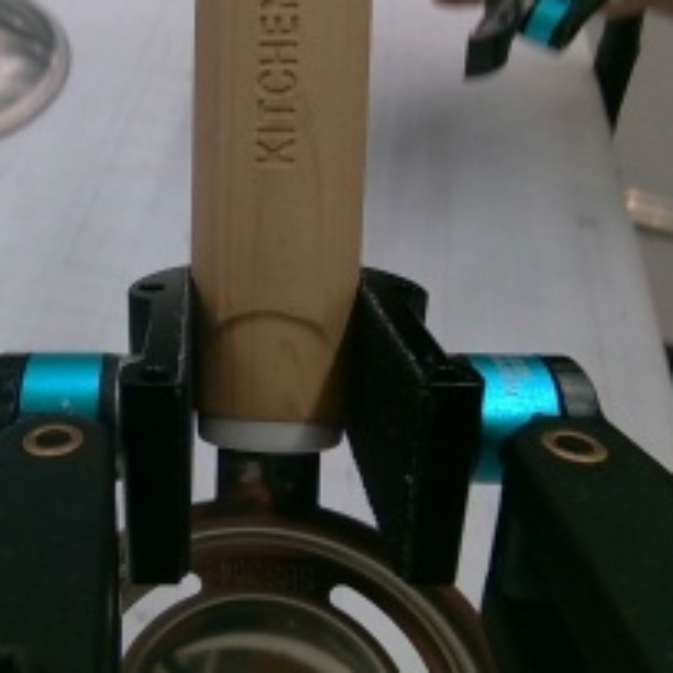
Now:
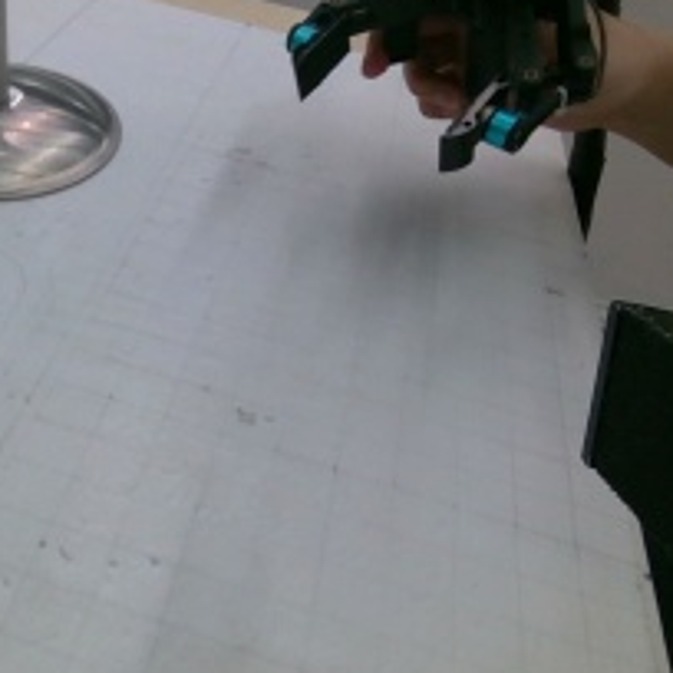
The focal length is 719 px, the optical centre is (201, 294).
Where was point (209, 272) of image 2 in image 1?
[186, 229]
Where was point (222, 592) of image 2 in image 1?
hidden
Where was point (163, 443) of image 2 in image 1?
hidden
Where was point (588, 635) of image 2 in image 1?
hidden
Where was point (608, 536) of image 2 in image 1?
hidden
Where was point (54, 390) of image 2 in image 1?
hidden
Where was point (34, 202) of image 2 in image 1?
out of view
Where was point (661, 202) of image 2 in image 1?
[657, 72]
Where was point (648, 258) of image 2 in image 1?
[644, 134]
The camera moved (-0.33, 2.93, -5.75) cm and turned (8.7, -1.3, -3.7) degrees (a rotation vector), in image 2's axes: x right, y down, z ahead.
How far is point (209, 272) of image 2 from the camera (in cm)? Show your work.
Same point in image 1: (186, 229)
Lens distortion: small
Corrected for the turn = (186, 229) rotated by (-8.7, 1.3, 3.7) degrees = (203, 338)
Disparity in y = 338 − 272 = 66 px
Pixels from centre = 338 − 294 = 44 px
Depth = (focal length × move down − pixels from centre × move ahead) ÷ disparity = (719 × 2.93 − 44 × (-5.75)) ÷ 66 = (2106.67 − (-253)) ÷ 66 = 2359.67 ÷ 66 = 35.8 cm
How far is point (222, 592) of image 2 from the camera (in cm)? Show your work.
Same point in image 1: hidden, so can't triangulate
Estimated depth ≈ 24.2 cm
